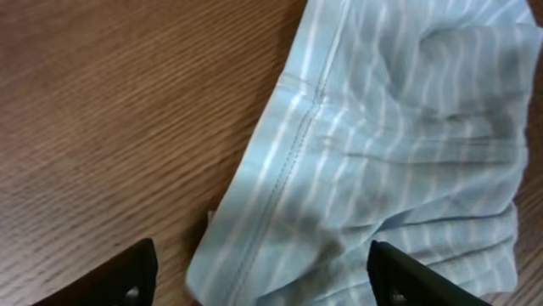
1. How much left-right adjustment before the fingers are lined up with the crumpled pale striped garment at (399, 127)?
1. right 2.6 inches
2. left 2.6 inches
1
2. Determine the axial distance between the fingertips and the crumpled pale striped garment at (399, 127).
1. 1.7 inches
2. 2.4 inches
2
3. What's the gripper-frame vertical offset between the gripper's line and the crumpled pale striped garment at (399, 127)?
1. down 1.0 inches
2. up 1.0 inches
2
